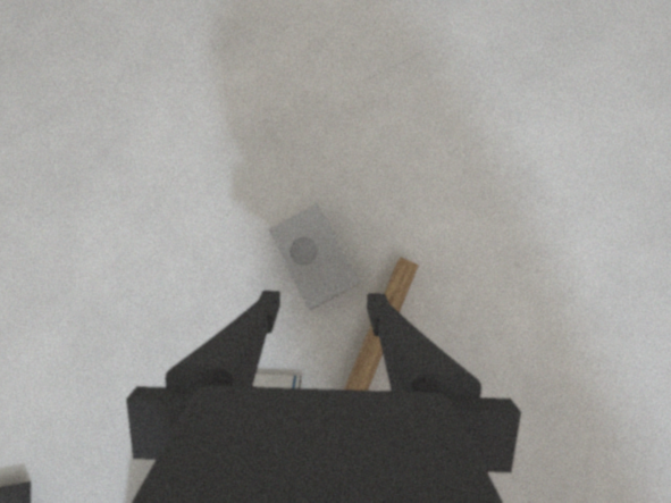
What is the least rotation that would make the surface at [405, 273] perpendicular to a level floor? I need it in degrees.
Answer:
90
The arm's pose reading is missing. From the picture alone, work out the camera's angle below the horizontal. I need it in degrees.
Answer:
80
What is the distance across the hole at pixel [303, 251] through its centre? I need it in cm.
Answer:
2.0
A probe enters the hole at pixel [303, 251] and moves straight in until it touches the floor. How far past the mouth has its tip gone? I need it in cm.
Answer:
0.6
